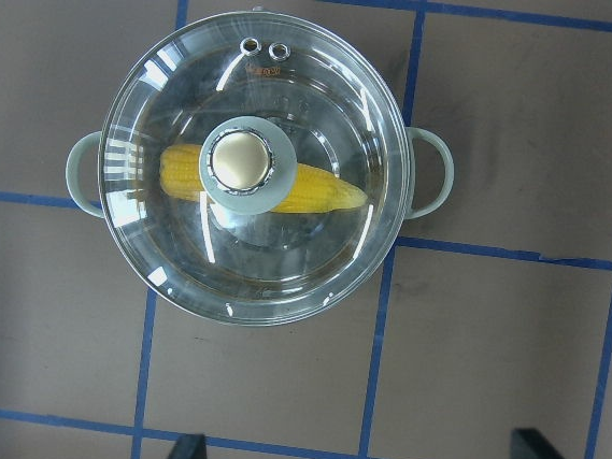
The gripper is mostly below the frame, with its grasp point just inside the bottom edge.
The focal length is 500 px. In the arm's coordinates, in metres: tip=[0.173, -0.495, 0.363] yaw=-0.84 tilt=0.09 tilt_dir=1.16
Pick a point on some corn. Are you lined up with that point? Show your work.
Corn: at (318, 192)
Spot straight below the gripper: (343, 309)
Gap right in the picture ≈ -0.021 m
Gap up in the picture ≈ 0.111 m
Picture right, in the arm's axes = (cos(yaw), sin(yaw)) = (cos(-0.84), sin(-0.84)) = (0.667, -0.745)
Picture up, in the arm's axes = (-sin(yaw), cos(yaw)) = (0.745, 0.667)
Move = gap right × picture right + gap up × picture up = -0.021 × (0.667, -0.745) + 0.111 × (0.745, 0.667) = (0.069, 0.090) m
New position = tip + move = (0.173, -0.495) + (0.069, 0.090) = (0.242, -0.405) m
Length of the move = √(0.069² + 0.090²) = 0.113 m
Lined up (within 0.02 m)? 0.113 ≥ 0.02, so no
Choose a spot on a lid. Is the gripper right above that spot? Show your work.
Lid: at (256, 158)
Spot straight below the gripper: (343, 309)
Gap right in the picture ≈ -0.057 m
Gap up in the picture ≈ 0.122 m
Picture right, in the arm's axes = (cos(yaw), sin(yaw)) = (cos(-0.84), sin(-0.84)) = (0.667, -0.745)
Picture up, in the arm's axes = (-sin(yaw), cos(yaw)) = (0.745, 0.667)
Move = gap right × picture right + gap up × picture up = -0.057 × (0.667, -0.745) + 0.122 × (0.745, 0.667) = (0.053, 0.124) m
New position = tip + move = (0.173, -0.495) + (0.053, 0.124) = (0.226, -0.371) m
Length of the move = √(0.053² + 0.124²) = 0.135 m
Lined up (within 0.02 m)? 0.135 ≥ 0.02, so no
